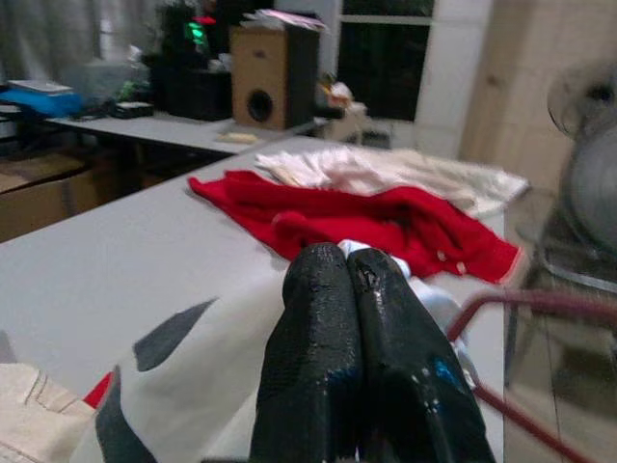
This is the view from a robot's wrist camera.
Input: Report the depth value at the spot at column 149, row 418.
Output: 13.5 centimeters
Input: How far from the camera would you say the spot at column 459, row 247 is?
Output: 60.8 centimeters
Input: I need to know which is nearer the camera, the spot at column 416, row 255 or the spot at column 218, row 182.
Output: The spot at column 416, row 255
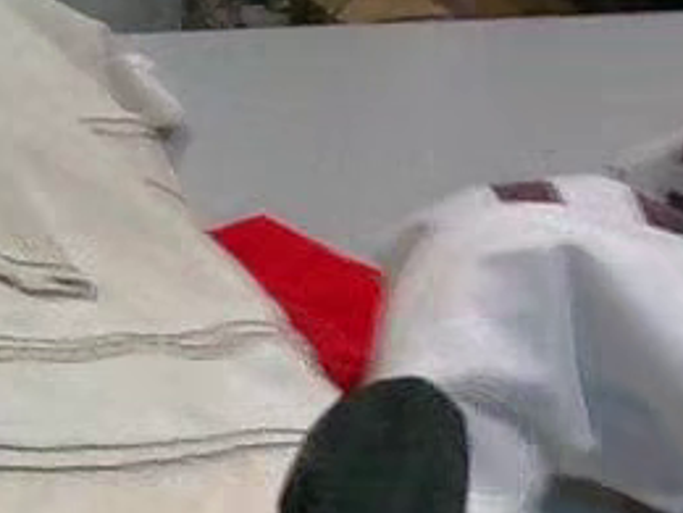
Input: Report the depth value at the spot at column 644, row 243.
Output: 21.7 centimeters
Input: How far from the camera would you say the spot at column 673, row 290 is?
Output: 20.8 centimeters
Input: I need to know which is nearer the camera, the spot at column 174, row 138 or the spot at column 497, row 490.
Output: The spot at column 497, row 490
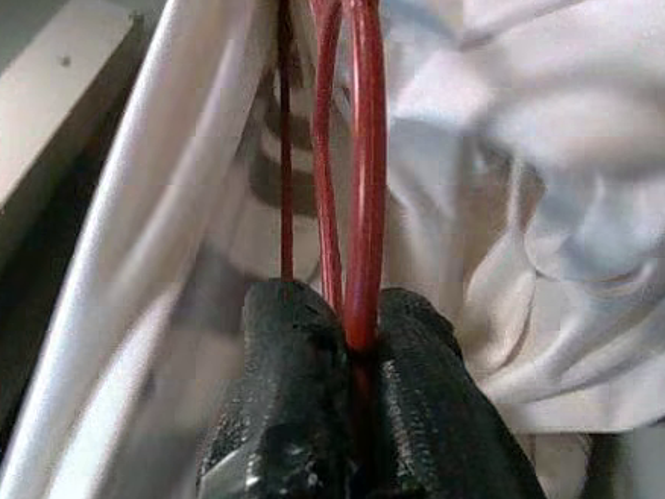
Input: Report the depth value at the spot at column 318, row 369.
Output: 6.9 centimeters
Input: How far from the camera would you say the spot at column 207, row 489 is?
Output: 6.0 centimeters
